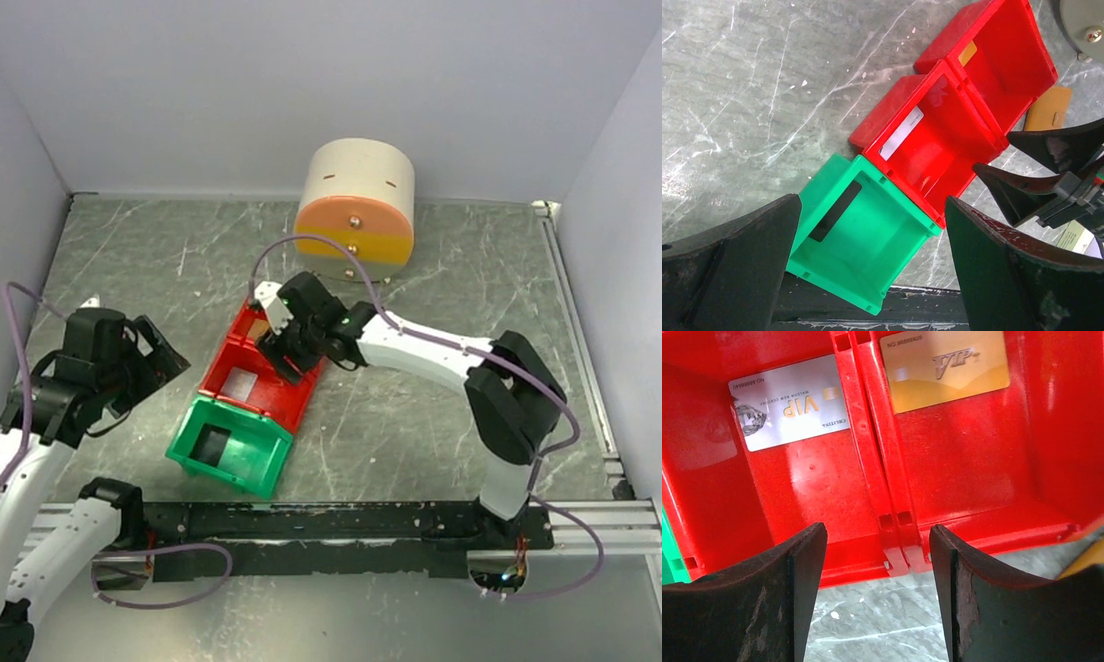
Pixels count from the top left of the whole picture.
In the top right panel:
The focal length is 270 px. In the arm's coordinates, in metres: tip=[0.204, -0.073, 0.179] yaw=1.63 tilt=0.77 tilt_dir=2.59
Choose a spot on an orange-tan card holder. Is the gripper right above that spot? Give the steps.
Orange-tan card holder: at (1047, 107)
Where the gripper would land: (809, 148)
Offset right in the image ≈ 0.381 m
Offset up in the image ≈ 0.035 m
Image right, in the arm's axes = (cos(yaw), sin(yaw)) = (cos(1.63), sin(1.63)) = (-0.059, 0.998)
Image up, in the arm's axes = (-sin(yaw), cos(yaw)) = (-0.998, -0.059)
Move = offset right * image right + offset up * image up = 0.381 * (-0.059, 0.998) + 0.035 * (-0.998, -0.059) = (-0.057, 0.378) m
Target = tip + move = (0.204, -0.073) + (-0.057, 0.378) = (0.147, 0.305) m
Distance to move = sqrt((-0.057)^2 + 0.378^2) = 0.382 m
Lined up (within 0.02 m)? 0.382 >= 0.02, so no
